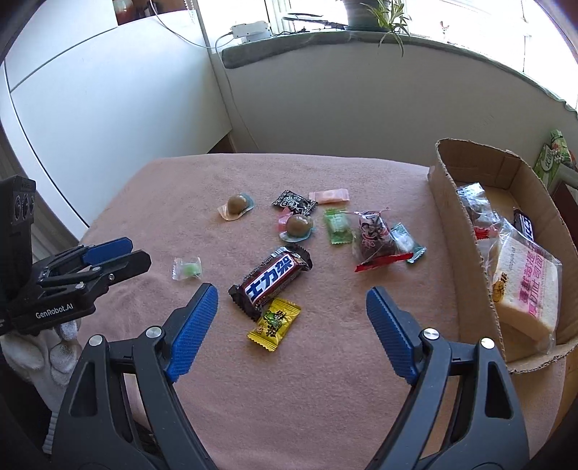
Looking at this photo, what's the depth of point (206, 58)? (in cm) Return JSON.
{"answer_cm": 55.2}

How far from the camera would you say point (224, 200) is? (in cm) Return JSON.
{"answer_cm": 29.8}

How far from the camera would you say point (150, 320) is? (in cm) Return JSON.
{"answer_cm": 19.1}

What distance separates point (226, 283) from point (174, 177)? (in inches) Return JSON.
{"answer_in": 10.6}

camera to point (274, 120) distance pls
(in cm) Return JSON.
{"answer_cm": 69.4}

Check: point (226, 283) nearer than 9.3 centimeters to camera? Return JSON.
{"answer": false}

